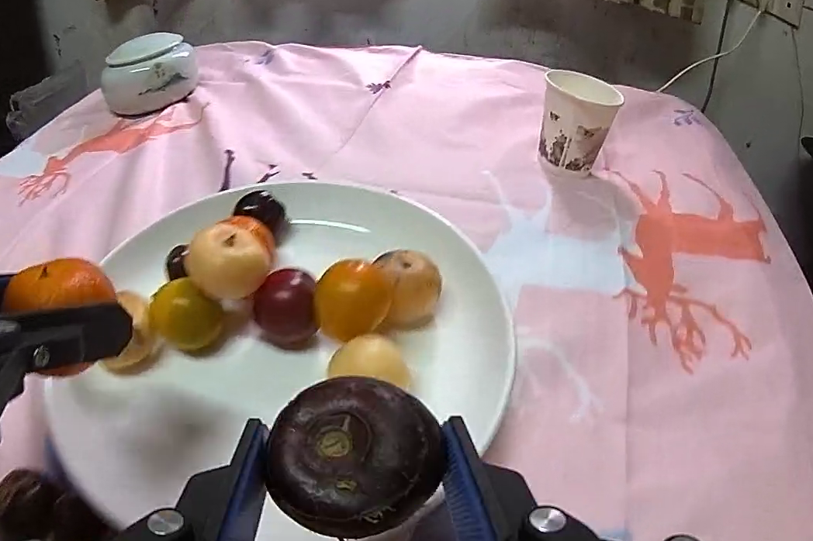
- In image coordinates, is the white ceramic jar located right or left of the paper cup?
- Left.
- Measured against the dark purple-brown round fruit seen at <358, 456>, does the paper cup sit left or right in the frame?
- Right.
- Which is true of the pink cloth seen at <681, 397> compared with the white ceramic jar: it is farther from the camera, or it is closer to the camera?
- Closer.
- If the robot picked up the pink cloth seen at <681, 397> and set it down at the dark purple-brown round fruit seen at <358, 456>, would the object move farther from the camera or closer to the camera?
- Closer.
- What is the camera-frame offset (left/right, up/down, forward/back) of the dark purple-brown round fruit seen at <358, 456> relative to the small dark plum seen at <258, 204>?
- 6.6cm right / 10.3cm down / 20.3cm back.
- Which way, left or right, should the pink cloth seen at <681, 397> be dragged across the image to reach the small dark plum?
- Left.
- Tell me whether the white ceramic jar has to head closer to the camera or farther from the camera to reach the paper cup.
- Closer.
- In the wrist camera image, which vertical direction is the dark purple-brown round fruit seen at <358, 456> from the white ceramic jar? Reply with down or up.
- Down.
